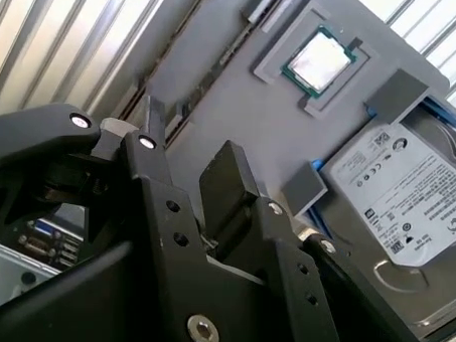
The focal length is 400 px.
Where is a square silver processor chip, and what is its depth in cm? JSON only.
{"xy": [316, 65], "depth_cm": 26.4}
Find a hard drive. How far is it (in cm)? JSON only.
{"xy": [408, 207], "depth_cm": 23.2}
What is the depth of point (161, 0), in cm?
25.7
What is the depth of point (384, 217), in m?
0.242
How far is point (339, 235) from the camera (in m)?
0.265
